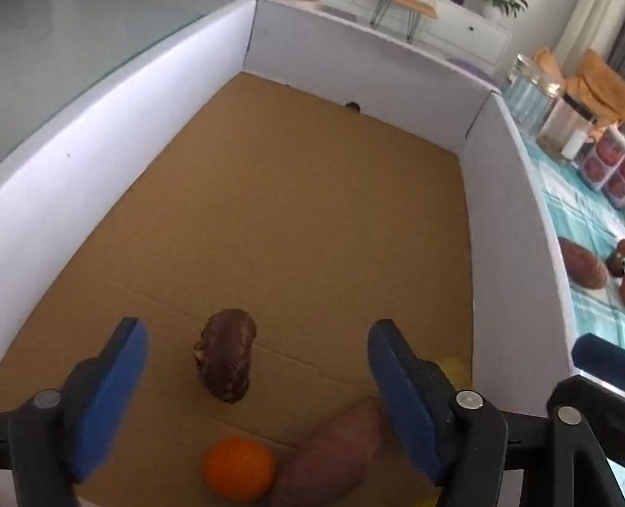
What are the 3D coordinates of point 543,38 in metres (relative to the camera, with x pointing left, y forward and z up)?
(-1.900, 2.188, 1.595)

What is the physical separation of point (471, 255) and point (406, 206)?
0.076 metres

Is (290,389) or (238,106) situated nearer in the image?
(290,389)

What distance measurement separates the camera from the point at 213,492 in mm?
160

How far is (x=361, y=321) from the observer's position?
0.251 meters

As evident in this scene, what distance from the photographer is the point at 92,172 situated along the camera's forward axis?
193 millimetres

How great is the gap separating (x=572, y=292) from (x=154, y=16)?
223.2cm

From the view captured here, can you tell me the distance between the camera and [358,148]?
0.371 m

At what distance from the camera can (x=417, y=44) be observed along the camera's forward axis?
2306 millimetres

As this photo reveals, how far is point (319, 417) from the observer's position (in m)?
0.203

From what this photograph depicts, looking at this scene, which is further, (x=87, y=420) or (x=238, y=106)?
(x=238, y=106)

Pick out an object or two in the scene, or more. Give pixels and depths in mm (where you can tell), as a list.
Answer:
- sweet potato (583, 263)
- dark brown fruit (227, 362): 156 mm
- white-walled box (66, 163): 162 mm

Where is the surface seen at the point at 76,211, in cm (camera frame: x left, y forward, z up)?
(14.0, 19.1, 2.4)

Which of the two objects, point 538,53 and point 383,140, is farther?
point 538,53

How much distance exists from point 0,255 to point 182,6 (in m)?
2.347

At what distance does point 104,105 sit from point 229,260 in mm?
128

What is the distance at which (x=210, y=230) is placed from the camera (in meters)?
0.256

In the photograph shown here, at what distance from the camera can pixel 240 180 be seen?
29.3 cm
